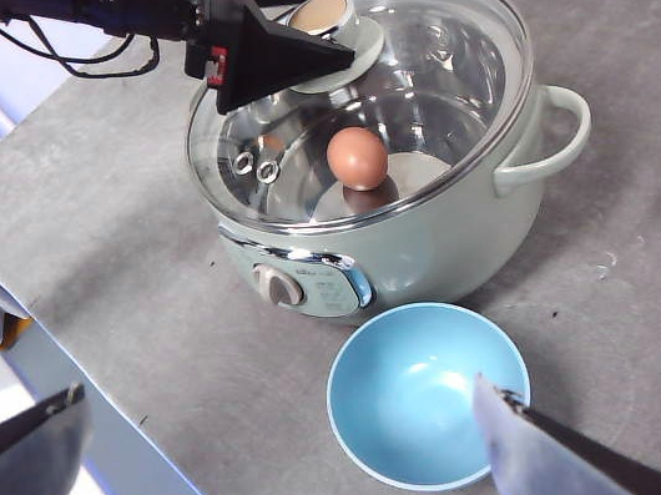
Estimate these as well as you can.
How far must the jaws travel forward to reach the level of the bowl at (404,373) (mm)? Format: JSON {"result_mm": 229}
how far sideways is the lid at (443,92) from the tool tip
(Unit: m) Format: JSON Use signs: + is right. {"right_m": 0.122}
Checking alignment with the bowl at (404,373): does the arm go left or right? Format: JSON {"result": "right"}
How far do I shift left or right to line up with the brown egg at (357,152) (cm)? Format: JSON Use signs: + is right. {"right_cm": 5.3}
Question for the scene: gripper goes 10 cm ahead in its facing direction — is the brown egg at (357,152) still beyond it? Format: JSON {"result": true}
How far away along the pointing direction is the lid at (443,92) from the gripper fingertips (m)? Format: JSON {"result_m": 0.351}
